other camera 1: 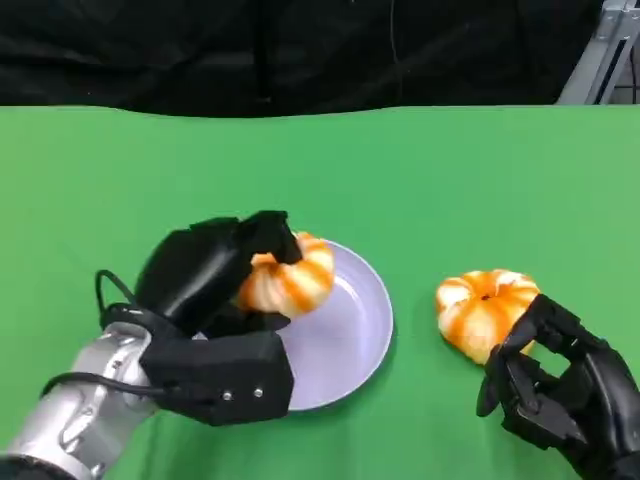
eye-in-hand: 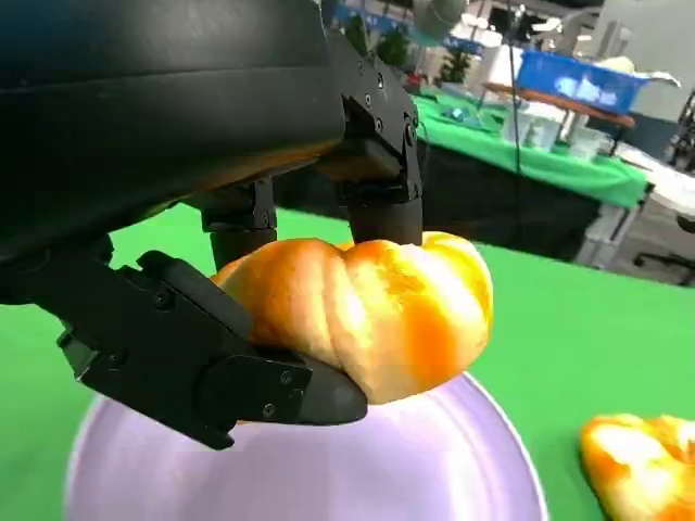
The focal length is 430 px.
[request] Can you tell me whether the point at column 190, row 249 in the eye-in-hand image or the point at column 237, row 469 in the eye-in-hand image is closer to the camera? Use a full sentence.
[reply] Between the point at column 190, row 249 in the eye-in-hand image and the point at column 237, row 469 in the eye-in-hand image, the lens is nearest to the point at column 237, row 469 in the eye-in-hand image.
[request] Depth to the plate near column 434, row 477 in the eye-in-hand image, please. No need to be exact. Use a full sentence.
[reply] The plate near column 434, row 477 in the eye-in-hand image appears at a camera distance of 21 cm.
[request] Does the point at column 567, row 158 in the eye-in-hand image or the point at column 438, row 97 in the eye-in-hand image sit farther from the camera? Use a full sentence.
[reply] Given the point at column 567, row 158 in the eye-in-hand image and the point at column 438, row 97 in the eye-in-hand image, the farther one from the lens is the point at column 438, row 97 in the eye-in-hand image.
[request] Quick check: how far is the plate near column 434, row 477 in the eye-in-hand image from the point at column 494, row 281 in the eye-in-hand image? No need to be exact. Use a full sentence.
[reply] The actual distance between the plate near column 434, row 477 in the eye-in-hand image and the point at column 494, row 281 in the eye-in-hand image is close to 27 cm.
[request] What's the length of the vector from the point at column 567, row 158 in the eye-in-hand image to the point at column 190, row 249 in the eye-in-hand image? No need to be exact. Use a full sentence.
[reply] Going straight from the point at column 567, row 158 in the eye-in-hand image to the point at column 190, row 249 in the eye-in-hand image covers 74 cm.
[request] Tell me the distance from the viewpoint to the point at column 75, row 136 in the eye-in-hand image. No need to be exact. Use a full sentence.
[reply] The estimated depth of the point at column 75, row 136 in the eye-in-hand image from the camera is 5 cm.
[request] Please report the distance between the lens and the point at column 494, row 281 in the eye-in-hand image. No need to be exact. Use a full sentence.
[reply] The camera sees the point at column 494, row 281 in the eye-in-hand image at a depth of 44 cm.
